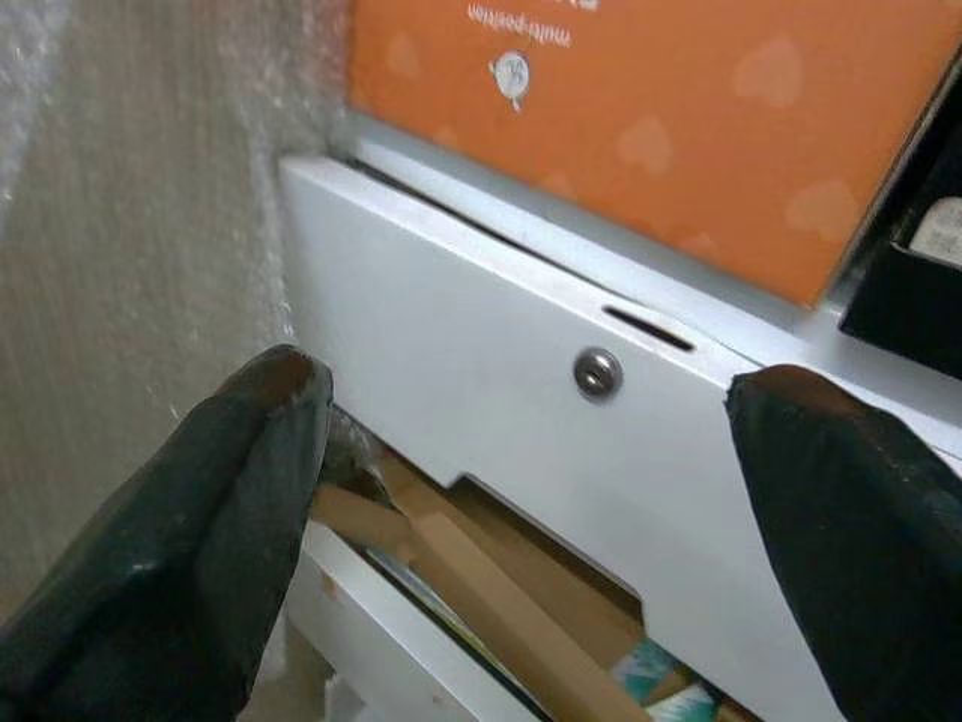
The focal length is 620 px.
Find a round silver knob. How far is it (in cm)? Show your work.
Location: (597, 373)
Endpoints: (581, 353), (613, 393)
Apparent size = √((613 - 581)² + (393 - 353)²) = 51 px
True size ≈ 2.0 cm
Distance = focal length × true size / apparent size = 620 × 2.0 / 51 = 24.3 cm
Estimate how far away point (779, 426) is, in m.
0.085
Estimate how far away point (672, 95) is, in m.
0.205
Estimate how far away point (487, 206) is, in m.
0.268
